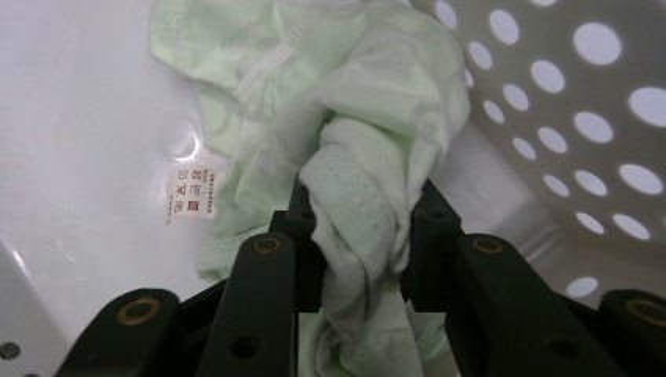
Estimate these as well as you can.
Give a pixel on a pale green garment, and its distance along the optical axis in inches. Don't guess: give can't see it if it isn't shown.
x=369, y=134, 3.5in
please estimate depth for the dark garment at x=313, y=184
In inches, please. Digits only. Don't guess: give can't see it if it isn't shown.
can't see it
